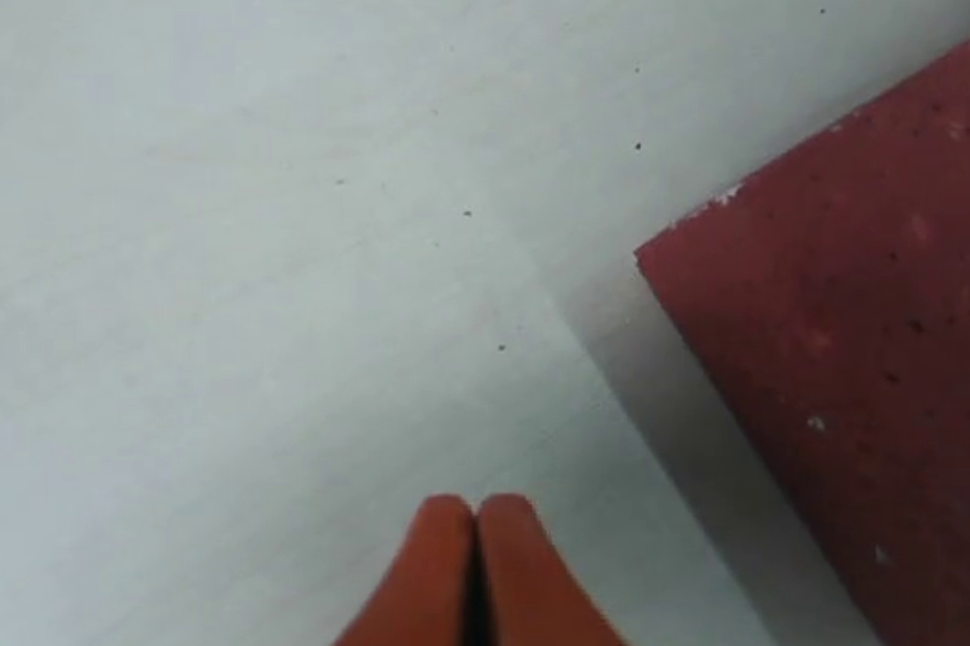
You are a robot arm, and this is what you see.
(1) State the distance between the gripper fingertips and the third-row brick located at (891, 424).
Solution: about 2.6 in
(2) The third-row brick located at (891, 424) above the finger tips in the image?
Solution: yes
